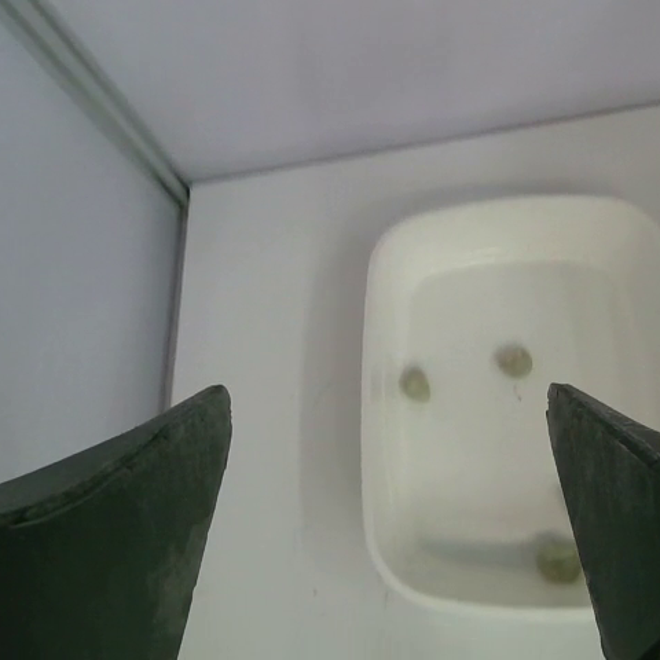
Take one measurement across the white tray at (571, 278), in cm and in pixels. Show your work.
Physical span ≈ 37.1 cm
Opposite edges: (539, 197), (539, 616)
Span in pixels = 616 - 197 = 419 px
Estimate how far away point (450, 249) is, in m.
0.574
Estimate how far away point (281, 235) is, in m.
0.654
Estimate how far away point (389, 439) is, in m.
0.525
